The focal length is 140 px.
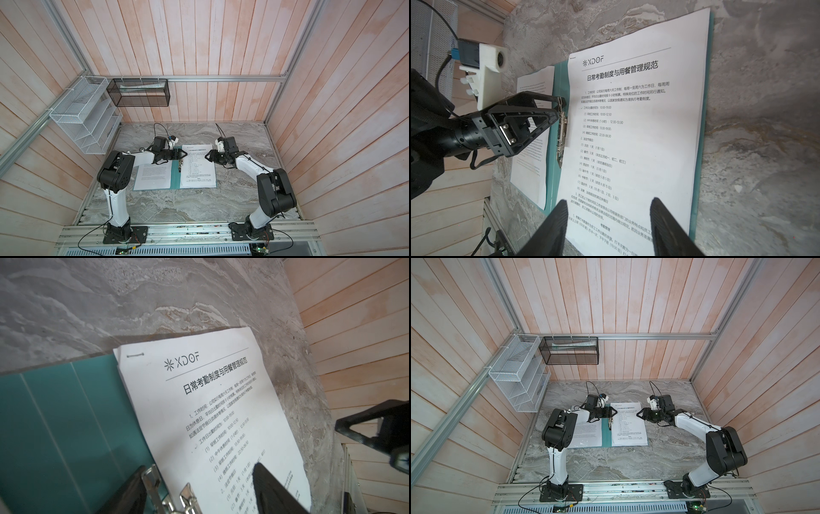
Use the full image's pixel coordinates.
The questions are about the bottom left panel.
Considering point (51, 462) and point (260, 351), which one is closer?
point (51, 462)

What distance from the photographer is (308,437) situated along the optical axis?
323 mm

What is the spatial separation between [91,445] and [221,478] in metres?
0.113

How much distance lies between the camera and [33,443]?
71 mm

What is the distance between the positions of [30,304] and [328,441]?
0.617 metres

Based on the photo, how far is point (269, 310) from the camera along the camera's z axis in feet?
1.066

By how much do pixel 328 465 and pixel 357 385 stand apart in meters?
0.318

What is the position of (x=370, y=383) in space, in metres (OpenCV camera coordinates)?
(0.572, -0.019, 0.481)

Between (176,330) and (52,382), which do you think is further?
(176,330)

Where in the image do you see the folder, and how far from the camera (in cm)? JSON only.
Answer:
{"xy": [55, 424], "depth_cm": 7.7}

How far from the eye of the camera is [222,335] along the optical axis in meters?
0.179

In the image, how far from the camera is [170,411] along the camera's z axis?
0.119 m

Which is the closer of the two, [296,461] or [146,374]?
[146,374]

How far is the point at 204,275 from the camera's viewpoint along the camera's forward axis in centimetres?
19.2

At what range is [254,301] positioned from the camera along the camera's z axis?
0.913ft

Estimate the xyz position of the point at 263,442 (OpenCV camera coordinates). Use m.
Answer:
(0.086, 0.068, 0.196)

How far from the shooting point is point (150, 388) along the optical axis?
11.2 centimetres

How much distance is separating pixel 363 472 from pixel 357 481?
0.040 metres
